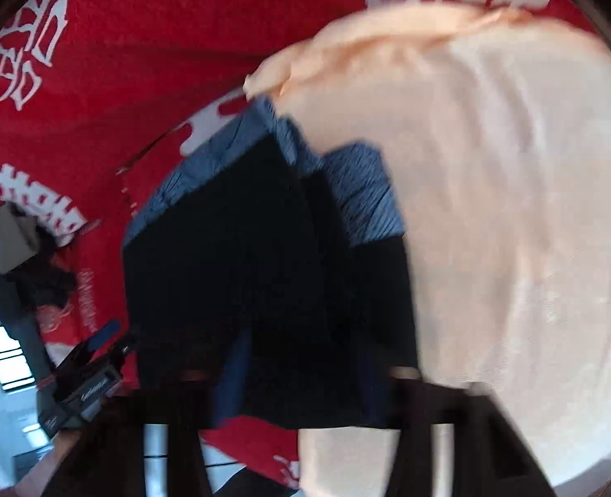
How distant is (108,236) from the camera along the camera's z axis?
16.92 inches

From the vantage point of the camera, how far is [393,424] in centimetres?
6.0

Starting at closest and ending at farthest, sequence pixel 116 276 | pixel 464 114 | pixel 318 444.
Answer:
pixel 464 114 < pixel 318 444 < pixel 116 276

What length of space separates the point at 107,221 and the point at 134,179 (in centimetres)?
19.4

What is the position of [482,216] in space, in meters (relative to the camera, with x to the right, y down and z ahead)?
(0.112, -0.022, 0.130)

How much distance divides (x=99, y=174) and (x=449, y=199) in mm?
510

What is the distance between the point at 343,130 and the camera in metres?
0.17

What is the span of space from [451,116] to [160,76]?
0.818 ft

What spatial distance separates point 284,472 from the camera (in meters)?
0.20

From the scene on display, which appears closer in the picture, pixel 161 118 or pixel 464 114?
pixel 464 114

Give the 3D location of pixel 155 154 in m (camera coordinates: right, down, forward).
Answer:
(-0.213, -0.137, 0.298)

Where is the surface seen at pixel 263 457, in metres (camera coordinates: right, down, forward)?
(-0.047, 0.242, 0.216)

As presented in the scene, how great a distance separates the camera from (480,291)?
12.7 centimetres

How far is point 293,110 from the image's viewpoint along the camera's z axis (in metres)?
0.19

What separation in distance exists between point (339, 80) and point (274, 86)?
0.06 meters

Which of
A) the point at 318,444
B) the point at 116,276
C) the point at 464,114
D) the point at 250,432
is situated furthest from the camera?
the point at 116,276

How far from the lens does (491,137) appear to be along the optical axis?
12.4 centimetres

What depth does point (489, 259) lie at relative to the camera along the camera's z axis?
126 mm

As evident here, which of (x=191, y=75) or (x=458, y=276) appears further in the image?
(x=191, y=75)

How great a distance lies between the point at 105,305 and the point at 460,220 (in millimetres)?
639

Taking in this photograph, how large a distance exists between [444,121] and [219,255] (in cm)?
18.6

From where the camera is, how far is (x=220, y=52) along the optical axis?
0.522ft

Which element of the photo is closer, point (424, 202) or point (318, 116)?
point (424, 202)
